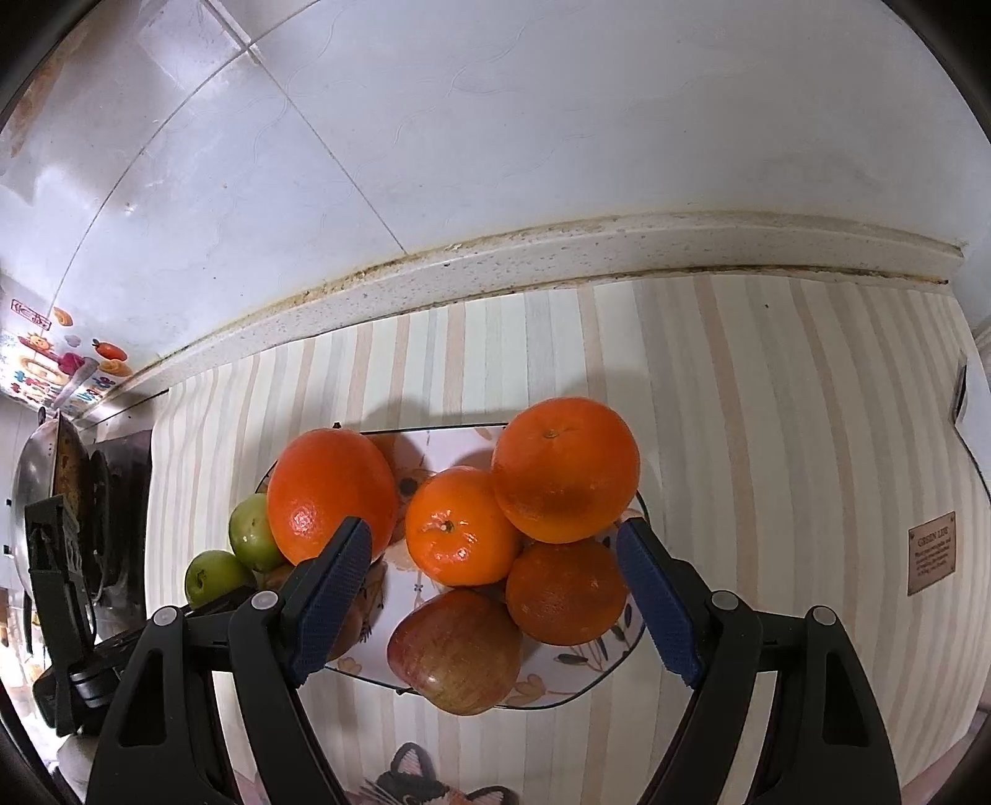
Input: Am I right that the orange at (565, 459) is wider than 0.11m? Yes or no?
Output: No
